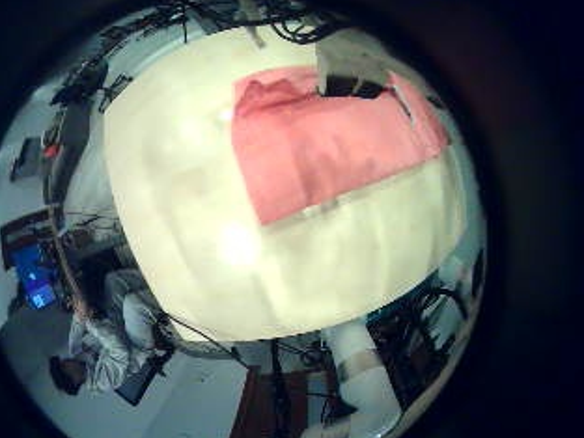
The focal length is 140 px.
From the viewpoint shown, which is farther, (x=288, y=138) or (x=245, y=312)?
(x=245, y=312)

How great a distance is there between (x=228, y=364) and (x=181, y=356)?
26.34 inches

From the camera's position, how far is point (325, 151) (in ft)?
0.56

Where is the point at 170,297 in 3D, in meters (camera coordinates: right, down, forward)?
(-0.256, 0.173, 0.194)

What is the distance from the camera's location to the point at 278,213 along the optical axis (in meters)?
0.18

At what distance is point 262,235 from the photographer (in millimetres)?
211

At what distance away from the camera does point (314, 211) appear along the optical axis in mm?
220

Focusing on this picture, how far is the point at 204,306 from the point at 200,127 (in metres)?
0.34

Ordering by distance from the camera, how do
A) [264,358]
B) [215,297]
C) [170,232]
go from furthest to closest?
[264,358] → [215,297] → [170,232]

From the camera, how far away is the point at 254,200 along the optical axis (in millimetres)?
162

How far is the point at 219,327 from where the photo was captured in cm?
21.8

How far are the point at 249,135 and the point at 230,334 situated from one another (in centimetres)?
38.0

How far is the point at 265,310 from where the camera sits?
22.8 centimetres

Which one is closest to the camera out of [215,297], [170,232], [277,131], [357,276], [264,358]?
[277,131]

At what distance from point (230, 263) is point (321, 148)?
0.21 meters

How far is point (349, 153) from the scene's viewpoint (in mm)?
179

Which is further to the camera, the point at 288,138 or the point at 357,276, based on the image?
the point at 357,276

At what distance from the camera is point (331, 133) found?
17.0 centimetres

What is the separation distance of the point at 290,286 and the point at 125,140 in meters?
0.47

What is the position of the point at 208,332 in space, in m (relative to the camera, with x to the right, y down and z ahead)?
(-0.176, 0.270, 0.216)

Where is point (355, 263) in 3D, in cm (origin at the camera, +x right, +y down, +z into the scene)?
(11.5, 7.2, 24.2)
